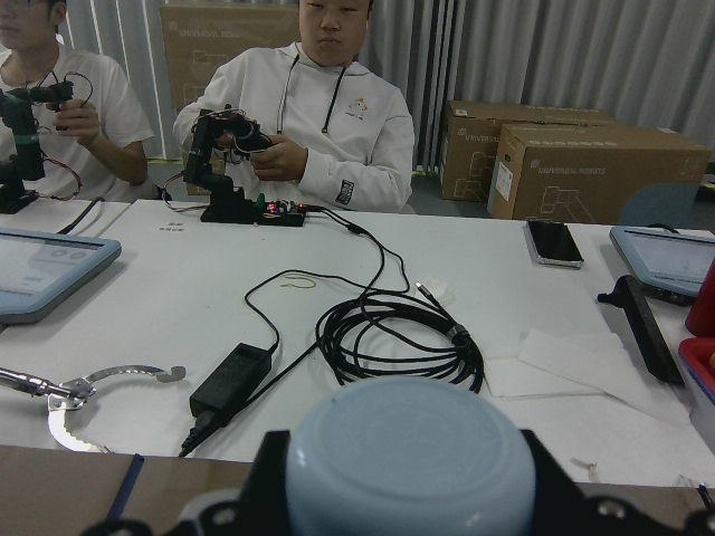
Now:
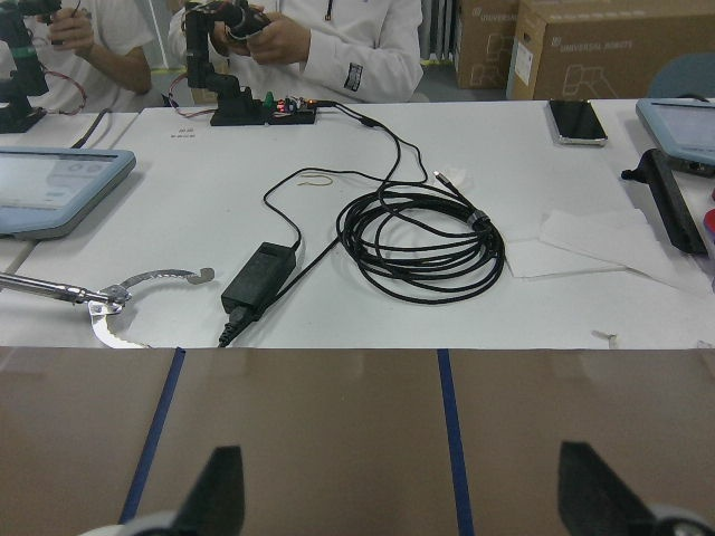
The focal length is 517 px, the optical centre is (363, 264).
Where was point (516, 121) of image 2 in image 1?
[497, 238]
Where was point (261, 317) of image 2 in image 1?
[229, 423]
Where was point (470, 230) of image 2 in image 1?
[450, 344]
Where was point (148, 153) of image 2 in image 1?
[134, 244]
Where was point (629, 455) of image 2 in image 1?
out of view
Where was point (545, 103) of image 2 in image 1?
[524, 223]
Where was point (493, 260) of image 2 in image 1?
[471, 377]
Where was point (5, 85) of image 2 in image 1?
[3, 167]
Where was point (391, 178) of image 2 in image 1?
[374, 285]
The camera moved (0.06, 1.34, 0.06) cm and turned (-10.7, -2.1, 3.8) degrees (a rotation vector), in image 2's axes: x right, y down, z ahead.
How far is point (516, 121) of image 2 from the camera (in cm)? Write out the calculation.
Match in image 1: (497, 238)
Lens distortion: small
With the camera's turn undone = (497, 238) rotated by (10.7, 2.1, -3.8) degrees = (516, 128)
Disparity in y = 128 − 121 = 7 px, too small to triangulate
Estimated depth ≈ 94.3 cm
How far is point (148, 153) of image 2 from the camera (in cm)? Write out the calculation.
Match in image 1: (134, 244)
Lens distortion: small
With the camera's turn undone = (134, 244) rotated by (10.7, 2.1, -3.8) degrees = (148, 162)
Disparity in y = 162 − 153 = 9 px, too small to triangulate
Estimated depth ≈ 90.4 cm
